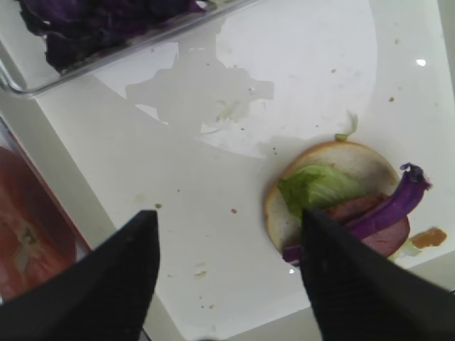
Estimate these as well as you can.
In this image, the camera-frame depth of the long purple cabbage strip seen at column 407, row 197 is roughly 189 millimetres.
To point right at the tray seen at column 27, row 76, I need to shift 110 millimetres to the left and 40 millimetres up.
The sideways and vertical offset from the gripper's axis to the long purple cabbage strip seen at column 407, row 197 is 96 millimetres to the right and 20 millimetres down.
